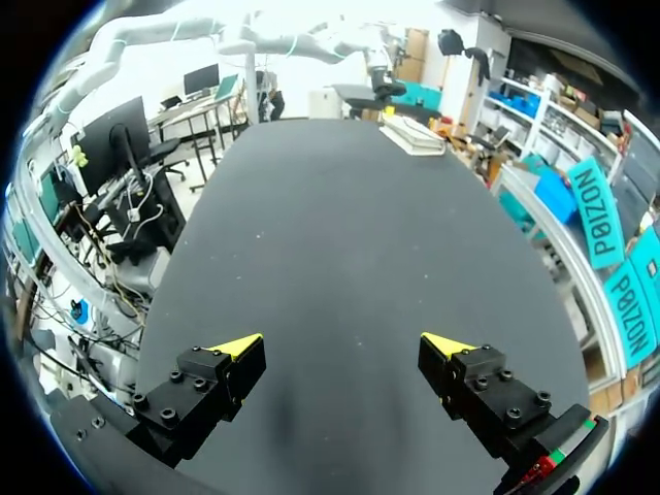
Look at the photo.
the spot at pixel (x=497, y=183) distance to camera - 76.4 centimeters
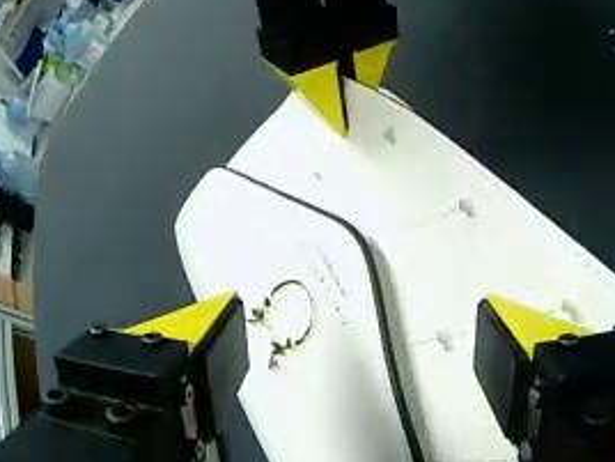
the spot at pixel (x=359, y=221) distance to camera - 17.8 centimeters
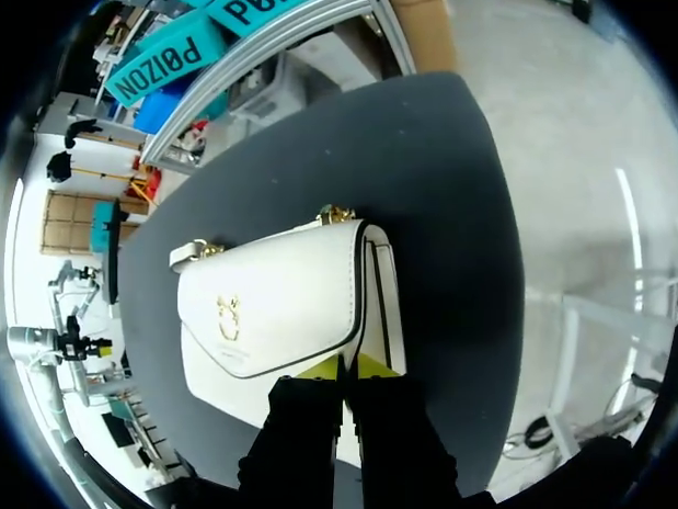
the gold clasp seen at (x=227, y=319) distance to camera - 14.5 centimeters
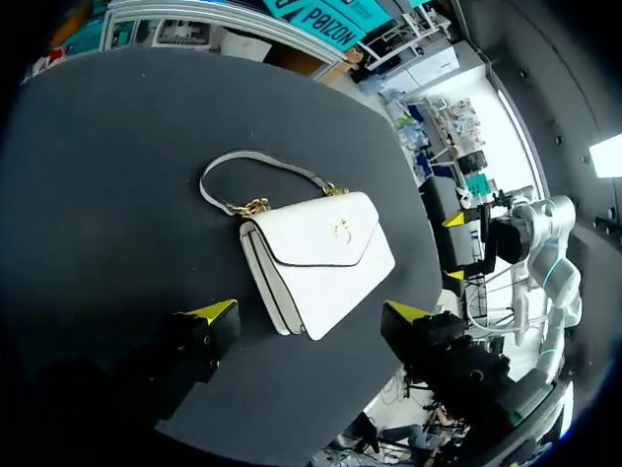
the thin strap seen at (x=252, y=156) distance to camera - 26.0 centimeters
